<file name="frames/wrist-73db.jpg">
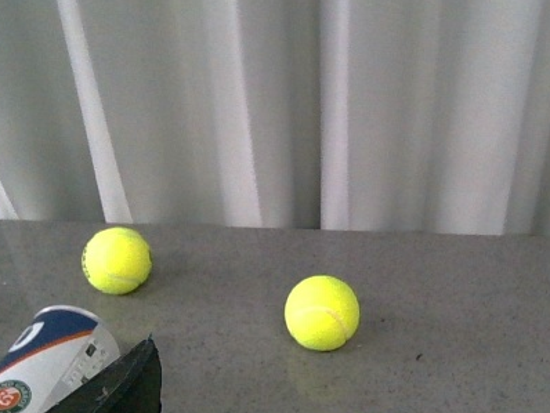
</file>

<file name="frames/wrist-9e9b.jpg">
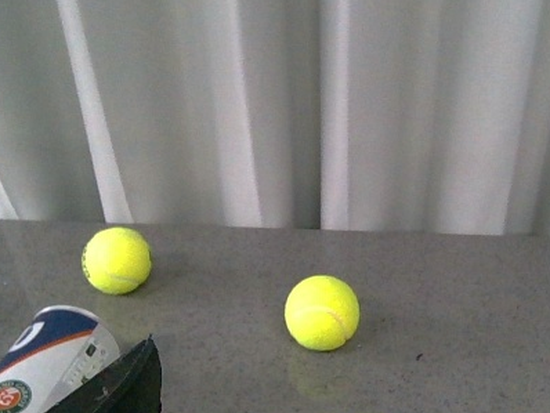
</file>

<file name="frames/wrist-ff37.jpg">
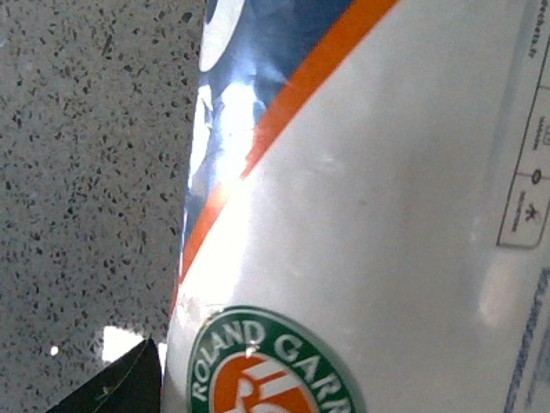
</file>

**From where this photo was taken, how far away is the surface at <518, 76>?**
6.6 centimetres

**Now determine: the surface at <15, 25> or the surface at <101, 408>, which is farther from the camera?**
the surface at <15, 25>

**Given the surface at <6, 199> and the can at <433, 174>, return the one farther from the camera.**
the surface at <6, 199>

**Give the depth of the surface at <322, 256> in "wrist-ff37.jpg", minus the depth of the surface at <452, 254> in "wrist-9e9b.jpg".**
-57.1 centimetres

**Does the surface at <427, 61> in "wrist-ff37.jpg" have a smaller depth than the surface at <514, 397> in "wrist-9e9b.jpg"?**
yes

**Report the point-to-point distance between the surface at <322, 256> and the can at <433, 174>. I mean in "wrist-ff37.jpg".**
1.8 centimetres

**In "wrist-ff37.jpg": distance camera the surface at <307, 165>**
7.2 centimetres

